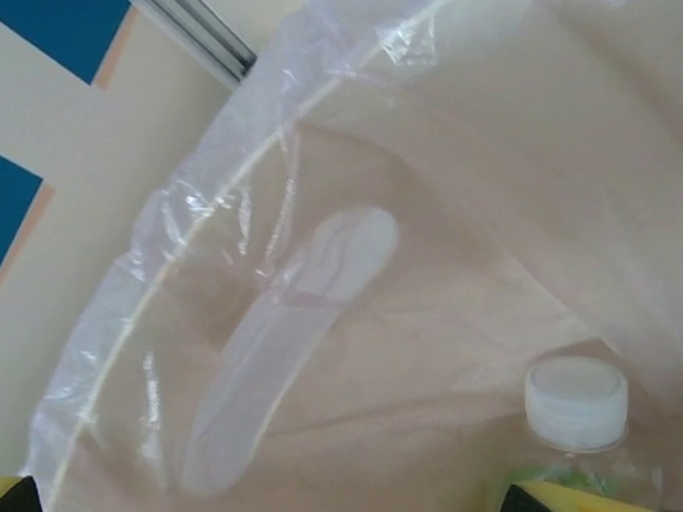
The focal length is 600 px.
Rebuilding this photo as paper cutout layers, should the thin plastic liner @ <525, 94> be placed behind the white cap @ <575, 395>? No.
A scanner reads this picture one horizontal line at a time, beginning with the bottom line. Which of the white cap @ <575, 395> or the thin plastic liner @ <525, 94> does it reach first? The white cap.
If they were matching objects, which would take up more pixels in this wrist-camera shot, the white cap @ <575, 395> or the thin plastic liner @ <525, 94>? The thin plastic liner.
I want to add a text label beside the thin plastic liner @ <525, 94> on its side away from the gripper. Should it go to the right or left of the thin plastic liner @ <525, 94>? Right.
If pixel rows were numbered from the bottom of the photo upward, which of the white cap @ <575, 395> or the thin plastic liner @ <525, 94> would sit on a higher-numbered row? The thin plastic liner.
